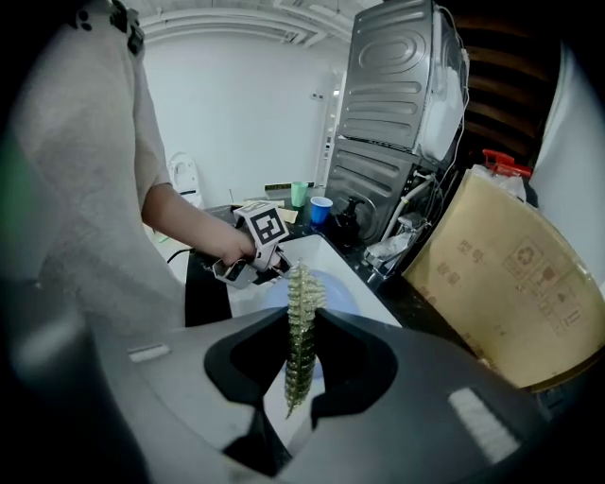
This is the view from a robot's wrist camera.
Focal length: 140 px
Where in the image do you see a scrubber, and how far from the camera (in cm)? If it isn't there, say "absent". (300, 326), 8.9 centimetres
Find the real distance, not the image one, between the point at (391, 204) and the point at (406, 134). Around 29.6 centimetres
